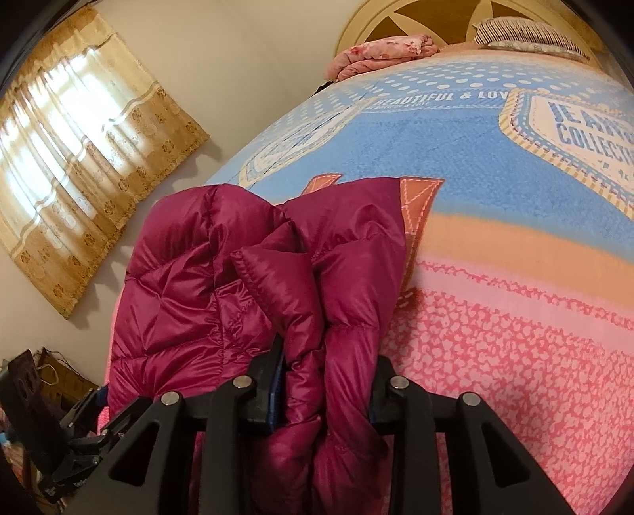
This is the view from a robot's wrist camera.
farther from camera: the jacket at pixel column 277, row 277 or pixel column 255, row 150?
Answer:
Pixel column 255, row 150
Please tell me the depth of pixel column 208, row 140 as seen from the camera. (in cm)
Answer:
About 136 cm
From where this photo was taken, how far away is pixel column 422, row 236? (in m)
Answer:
About 0.15 m
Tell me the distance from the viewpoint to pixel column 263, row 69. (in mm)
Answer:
About 1431 mm
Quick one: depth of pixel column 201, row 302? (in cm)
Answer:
About 14 cm
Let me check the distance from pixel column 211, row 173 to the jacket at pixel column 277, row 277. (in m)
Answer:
About 1.68 m
